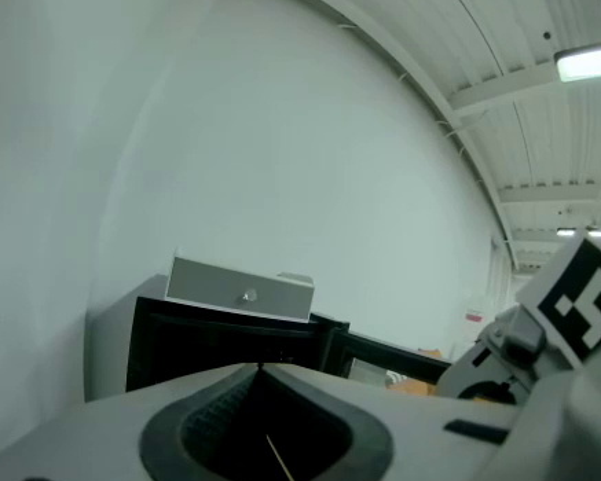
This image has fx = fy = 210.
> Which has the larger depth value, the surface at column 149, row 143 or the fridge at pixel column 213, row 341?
The surface at column 149, row 143 sits farther back.
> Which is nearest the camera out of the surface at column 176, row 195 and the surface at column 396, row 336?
Going with the surface at column 176, row 195.
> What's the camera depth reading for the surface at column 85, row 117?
The depth is 0.342 m.
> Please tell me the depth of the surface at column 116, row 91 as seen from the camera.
It's roughly 0.402 m from the lens.
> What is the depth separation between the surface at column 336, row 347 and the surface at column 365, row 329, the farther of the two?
0.612 m farther.
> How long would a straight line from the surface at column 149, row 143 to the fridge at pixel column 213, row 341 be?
The distance is about 0.598 m.
